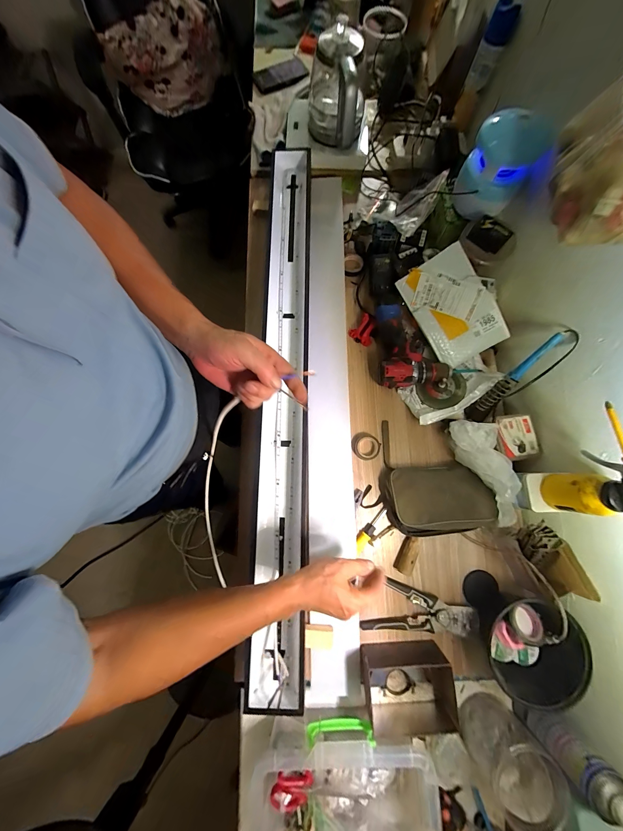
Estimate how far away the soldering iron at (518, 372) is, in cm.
54.8
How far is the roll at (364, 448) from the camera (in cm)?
60.9
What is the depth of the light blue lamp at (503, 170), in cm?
55.6
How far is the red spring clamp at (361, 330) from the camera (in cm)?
65.5
